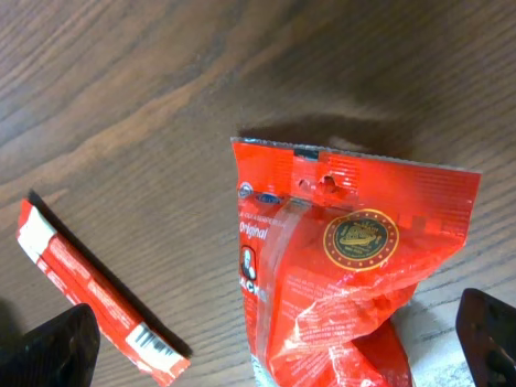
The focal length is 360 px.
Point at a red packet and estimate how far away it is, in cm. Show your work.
Position in the image: (81, 282)
Edge pixels: (19, 221), (176, 377)
Size in the image = sqrt((176 - 19)^2 + (377 - 221)^2) = 221 px
True size: about 15.1 cm
Depth = focal length * true size / size in the image = 360 * 15.1 / 221 = 24.6 cm
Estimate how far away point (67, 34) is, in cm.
21.7
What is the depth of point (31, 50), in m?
0.23
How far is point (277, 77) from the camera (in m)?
0.18
